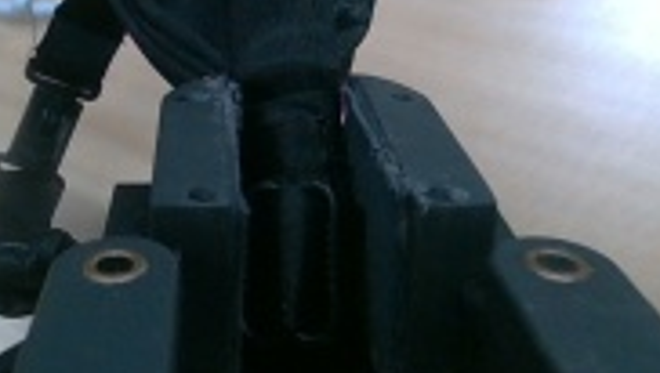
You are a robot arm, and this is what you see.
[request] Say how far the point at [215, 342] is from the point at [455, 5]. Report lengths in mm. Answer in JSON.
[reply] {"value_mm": 186}
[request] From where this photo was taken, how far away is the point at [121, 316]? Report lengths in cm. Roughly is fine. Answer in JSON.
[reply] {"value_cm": 6}
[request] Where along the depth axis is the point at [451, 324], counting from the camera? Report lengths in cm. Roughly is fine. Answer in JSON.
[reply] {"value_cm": 8}
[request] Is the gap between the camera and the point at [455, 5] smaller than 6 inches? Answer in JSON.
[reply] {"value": false}
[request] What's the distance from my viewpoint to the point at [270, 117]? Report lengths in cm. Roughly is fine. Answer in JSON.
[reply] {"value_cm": 10}
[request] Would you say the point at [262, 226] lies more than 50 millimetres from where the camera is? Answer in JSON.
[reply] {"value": true}
